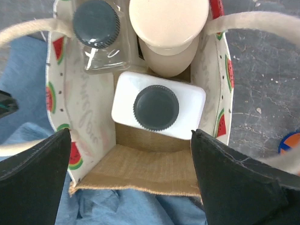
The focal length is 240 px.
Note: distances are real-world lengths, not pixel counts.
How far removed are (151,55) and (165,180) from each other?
0.423 ft

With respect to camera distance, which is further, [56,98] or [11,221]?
[56,98]

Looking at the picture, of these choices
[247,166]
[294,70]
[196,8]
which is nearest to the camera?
[247,166]

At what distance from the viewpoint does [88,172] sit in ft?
0.833

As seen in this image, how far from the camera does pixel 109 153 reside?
31.7 centimetres

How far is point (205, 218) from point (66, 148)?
0.290 m

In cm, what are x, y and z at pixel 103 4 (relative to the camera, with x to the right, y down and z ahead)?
(-3.4, -8.0, 17.1)

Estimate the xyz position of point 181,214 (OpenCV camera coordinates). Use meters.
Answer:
(0.048, 0.155, 0.363)

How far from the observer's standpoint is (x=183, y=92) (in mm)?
191

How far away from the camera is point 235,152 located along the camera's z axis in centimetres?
10.7

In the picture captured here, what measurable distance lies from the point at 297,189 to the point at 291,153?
0.214 feet

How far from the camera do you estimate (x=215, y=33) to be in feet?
0.666

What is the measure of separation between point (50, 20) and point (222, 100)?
0.169 metres

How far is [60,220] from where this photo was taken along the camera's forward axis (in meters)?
0.307

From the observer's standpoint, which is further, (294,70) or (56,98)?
(294,70)

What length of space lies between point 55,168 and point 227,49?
160mm

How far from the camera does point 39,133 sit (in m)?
0.296

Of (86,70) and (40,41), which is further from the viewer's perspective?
(40,41)

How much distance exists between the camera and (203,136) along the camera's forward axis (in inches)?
5.23

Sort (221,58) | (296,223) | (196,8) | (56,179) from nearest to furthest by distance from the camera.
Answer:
1. (296,223)
2. (56,179)
3. (196,8)
4. (221,58)

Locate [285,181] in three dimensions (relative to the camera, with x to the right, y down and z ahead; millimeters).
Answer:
(42, 21, 77)

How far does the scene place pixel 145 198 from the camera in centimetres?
34.4

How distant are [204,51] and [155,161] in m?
0.157
